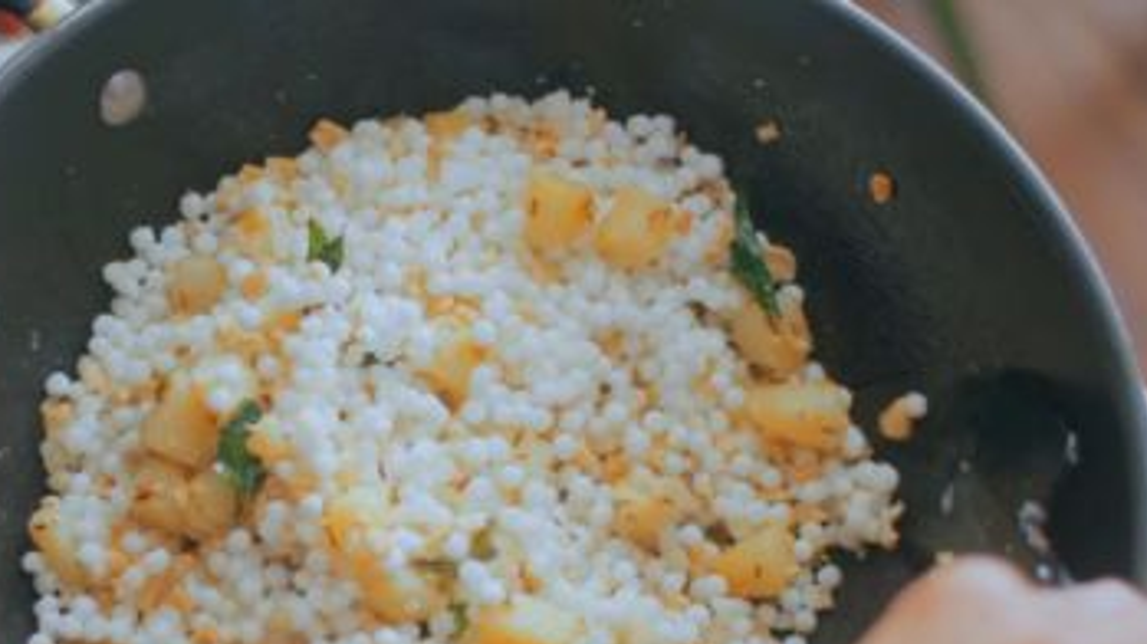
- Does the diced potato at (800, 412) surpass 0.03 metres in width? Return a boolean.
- False
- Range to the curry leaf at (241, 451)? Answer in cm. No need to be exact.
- 58 centimetres
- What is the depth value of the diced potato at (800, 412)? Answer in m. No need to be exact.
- 0.61 metres
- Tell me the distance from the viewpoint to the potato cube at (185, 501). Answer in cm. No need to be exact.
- 59 centimetres
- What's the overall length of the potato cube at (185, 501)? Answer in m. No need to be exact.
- 0.02 metres
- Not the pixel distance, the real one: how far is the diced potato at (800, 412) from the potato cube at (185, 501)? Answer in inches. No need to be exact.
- 5 inches
